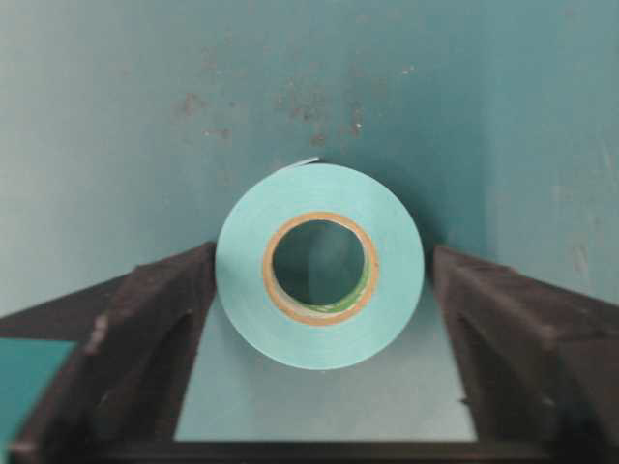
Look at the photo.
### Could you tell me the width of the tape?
My estimate is 55 millimeters.

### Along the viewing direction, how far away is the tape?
It's 168 millimeters away.

